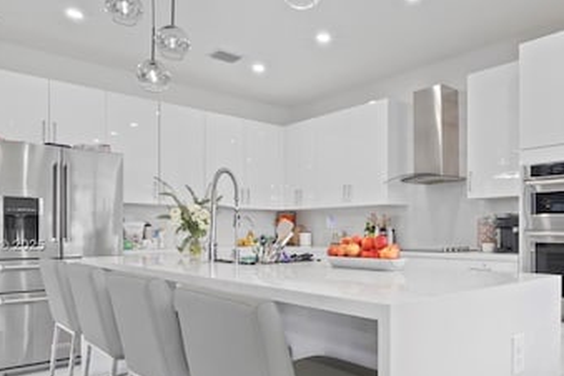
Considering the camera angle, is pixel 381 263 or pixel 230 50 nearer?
pixel 381 263

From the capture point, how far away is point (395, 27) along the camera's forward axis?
401 centimetres

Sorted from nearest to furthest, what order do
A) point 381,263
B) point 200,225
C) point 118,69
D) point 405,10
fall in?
1. point 381,263
2. point 200,225
3. point 405,10
4. point 118,69

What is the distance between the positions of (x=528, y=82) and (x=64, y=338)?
13.5 ft

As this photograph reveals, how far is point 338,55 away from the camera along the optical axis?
15.5 ft

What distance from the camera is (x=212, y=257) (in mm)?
2844

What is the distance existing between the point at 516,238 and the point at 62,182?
3.75 meters

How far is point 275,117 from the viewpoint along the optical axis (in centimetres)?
660

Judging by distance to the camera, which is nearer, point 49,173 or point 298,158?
point 49,173

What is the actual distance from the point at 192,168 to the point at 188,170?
43 millimetres

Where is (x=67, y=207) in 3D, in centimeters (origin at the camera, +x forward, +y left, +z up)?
(431, 171, -19)

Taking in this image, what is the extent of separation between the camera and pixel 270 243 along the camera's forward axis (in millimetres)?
2654

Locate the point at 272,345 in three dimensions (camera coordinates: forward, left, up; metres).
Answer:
(1.06, 0.02, -0.35)

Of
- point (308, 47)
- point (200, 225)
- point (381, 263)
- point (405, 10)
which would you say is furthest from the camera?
point (308, 47)

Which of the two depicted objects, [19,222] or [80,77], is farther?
[80,77]

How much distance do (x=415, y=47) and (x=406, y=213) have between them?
1639 mm

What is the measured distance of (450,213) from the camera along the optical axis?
4.50m

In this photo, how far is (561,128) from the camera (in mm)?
3027

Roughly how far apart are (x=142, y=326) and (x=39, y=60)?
4.01 meters

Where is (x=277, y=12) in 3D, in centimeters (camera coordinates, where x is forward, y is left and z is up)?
(391, 0, 132)

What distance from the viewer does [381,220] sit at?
5096 mm

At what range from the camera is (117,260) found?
2.89 meters

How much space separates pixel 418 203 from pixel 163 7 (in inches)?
112
